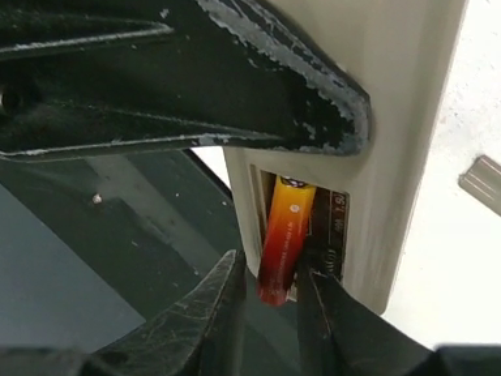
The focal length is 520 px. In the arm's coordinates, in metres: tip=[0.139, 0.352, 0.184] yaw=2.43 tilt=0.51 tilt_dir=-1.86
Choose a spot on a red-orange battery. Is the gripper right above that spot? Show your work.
Red-orange battery: at (291, 204)
Where the gripper would land: (269, 260)
Offset right in the picture ≈ 0.010 m
Offset up in the picture ≈ 0.026 m
Picture right, in the arm's axes = (cos(yaw), sin(yaw)) = (cos(2.43), sin(2.43)) = (-0.757, 0.653)
Picture up, in the arm's axes = (-sin(yaw), cos(yaw)) = (-0.653, -0.757)
Move = offset right · picture right + offset up · picture up = 0.010 · (-0.757, 0.653) + 0.026 · (-0.653, -0.757) = (-0.025, -0.013) m
New position = tip + move = (0.139, 0.352) + (-0.025, -0.013) = (0.114, 0.339) m
Distance to move = √((-0.025)² + (-0.013)²) = 0.028 m
Lined up (within 0.02 m)? 0.028 ≥ 0.02, so no
